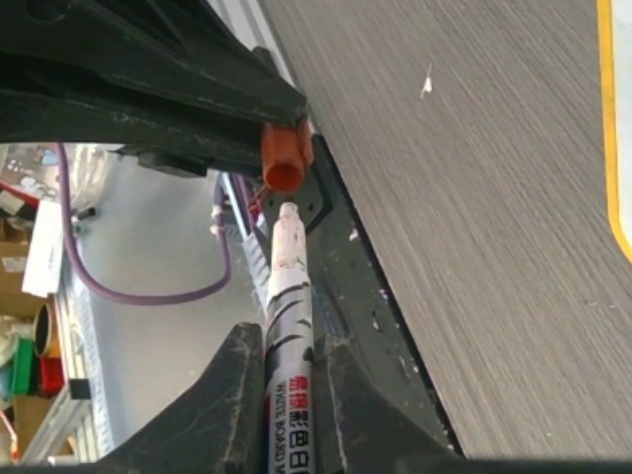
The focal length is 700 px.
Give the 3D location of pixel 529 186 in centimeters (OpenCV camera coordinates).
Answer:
(12.0, -2.8, 39.8)

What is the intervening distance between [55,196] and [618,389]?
0.78 m

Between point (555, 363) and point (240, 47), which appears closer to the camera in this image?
point (240, 47)

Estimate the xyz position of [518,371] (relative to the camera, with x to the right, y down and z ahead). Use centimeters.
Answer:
(11.2, 7.5, 38.8)

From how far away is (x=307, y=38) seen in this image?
1.965 ft

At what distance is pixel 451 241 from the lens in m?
0.44

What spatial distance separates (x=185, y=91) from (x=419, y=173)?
0.31 m

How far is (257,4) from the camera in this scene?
668mm

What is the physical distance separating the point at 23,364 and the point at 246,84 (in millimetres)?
3019

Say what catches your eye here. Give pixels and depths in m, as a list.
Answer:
- cap (285,154): 0.189 m
- white marker (288,283): 0.155 m

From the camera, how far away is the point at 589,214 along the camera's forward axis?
0.37 metres

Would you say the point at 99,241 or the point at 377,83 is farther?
the point at 99,241

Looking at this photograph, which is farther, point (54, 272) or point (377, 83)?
point (54, 272)

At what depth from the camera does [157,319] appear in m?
0.76

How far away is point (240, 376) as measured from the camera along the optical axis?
0.11 m

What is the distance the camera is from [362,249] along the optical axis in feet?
1.65

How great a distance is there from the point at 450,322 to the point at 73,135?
0.992ft

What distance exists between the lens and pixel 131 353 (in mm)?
800
